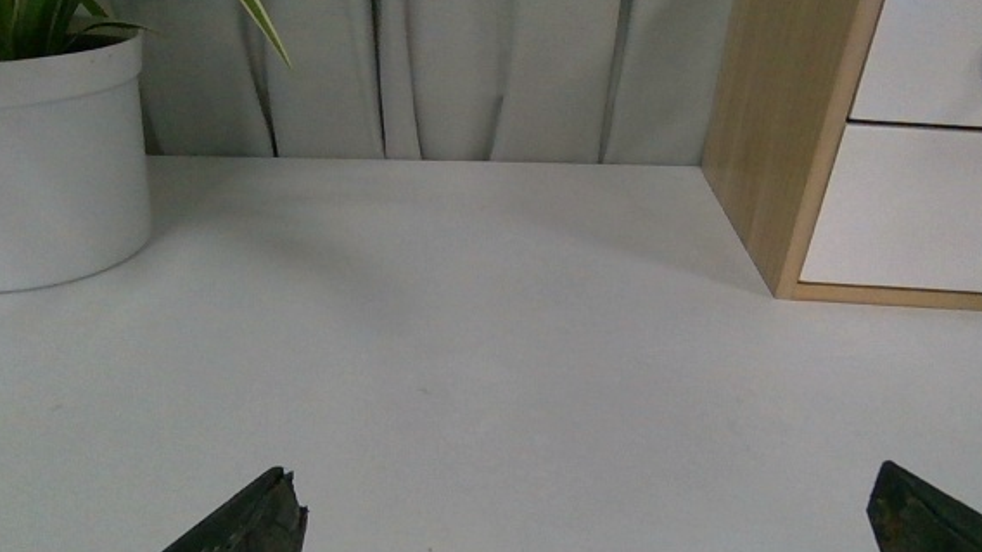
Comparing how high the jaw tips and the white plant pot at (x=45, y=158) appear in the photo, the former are lower.
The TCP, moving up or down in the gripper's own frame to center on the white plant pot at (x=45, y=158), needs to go 1.1 inches down.
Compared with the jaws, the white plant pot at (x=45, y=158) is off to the left.
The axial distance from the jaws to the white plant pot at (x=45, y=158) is 12.4 inches.
